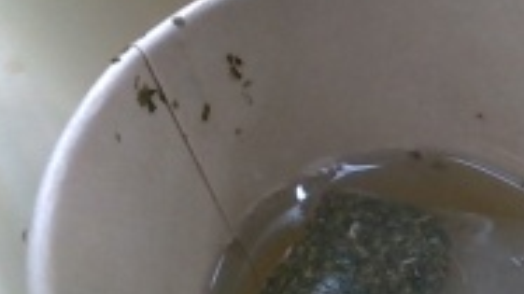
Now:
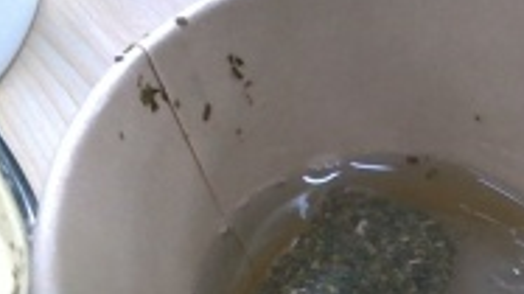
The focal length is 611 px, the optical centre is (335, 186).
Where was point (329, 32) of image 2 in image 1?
moved
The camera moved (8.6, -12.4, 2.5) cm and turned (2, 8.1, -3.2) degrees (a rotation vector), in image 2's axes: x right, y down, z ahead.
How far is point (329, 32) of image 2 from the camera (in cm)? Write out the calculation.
Same point in image 1: it moved, so can't triangulate
Estimated depth ≈ 11.9 cm
